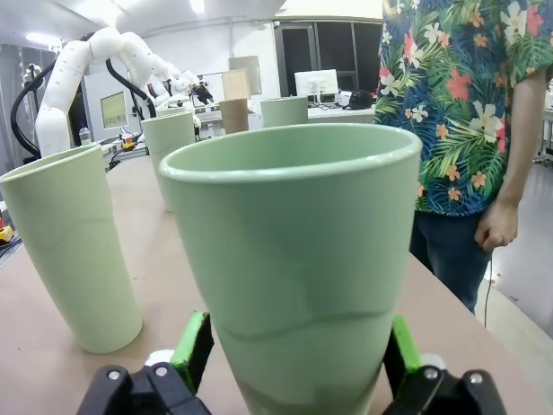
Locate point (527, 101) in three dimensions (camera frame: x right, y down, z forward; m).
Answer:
(0.435, -0.190, 0.421)

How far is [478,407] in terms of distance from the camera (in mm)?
63

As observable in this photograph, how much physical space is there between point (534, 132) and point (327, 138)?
547mm

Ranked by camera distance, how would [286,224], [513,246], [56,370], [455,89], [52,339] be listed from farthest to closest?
[513,246]
[455,89]
[52,339]
[56,370]
[286,224]

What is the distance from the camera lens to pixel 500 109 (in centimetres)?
48.1

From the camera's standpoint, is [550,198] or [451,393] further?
[550,198]

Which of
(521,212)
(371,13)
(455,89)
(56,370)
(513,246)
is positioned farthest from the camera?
(371,13)

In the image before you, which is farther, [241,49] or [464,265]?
[241,49]

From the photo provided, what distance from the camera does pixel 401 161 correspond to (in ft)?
0.218

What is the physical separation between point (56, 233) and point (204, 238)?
0.174 metres

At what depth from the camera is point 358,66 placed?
5.999 meters

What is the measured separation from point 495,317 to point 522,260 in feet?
2.240

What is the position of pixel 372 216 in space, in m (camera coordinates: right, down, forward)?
(0.020, 0.002, 0.066)

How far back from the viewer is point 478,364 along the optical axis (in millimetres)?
177

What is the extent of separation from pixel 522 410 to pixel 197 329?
202 mm

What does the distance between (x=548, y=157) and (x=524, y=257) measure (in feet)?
10.051

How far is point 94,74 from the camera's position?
4.693m

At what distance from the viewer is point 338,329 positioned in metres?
0.078

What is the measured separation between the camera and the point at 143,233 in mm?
462

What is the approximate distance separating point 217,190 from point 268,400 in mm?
77

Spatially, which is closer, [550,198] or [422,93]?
[422,93]

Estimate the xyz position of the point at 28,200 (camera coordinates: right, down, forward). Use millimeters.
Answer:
(-163, -6, 168)

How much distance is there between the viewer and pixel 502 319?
1.271 meters
